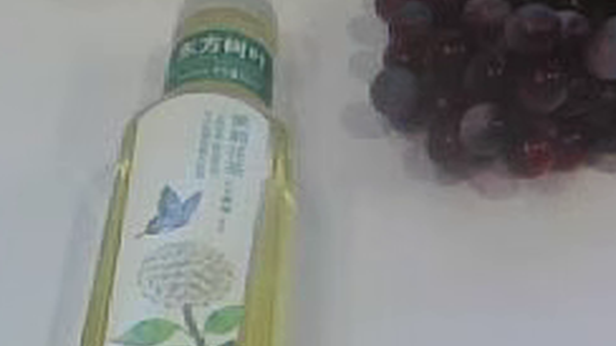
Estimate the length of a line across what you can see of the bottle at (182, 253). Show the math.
True span ≈ 6.2 cm
Edge pixels: (98, 246), (292, 263)
Apparent span = √((292 − 98)² + (263 − 246)²) = 195 px
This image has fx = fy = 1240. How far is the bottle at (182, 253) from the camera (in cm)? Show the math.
Depth = focal length × true span ÷ apparent span = 1240 × 6.2 ÷ 195 = 39.4 cm
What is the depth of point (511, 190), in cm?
47.1
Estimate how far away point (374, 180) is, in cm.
47.4
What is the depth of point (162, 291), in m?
0.363
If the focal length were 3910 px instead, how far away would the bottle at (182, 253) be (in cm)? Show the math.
Depth = focal length × true span ÷ apparent span = 3910 × 6.2 ÷ 195 = 124.3 cm
